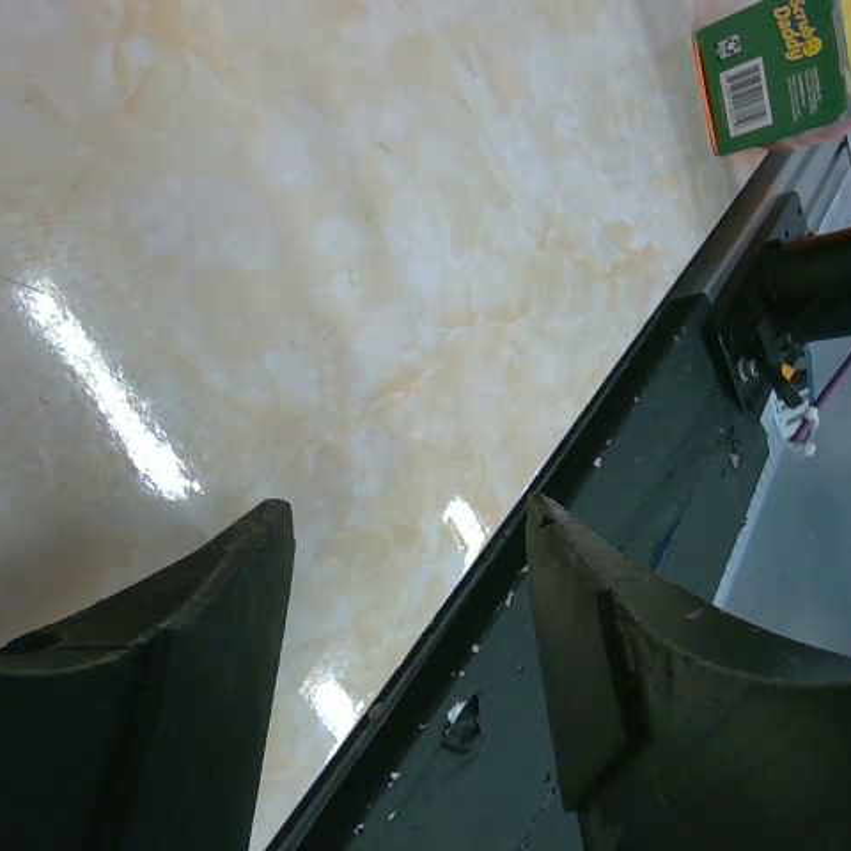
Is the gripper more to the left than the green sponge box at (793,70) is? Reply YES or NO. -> YES
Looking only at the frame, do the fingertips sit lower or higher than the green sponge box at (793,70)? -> lower
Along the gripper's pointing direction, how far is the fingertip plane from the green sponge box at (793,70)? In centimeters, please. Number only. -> 29.8
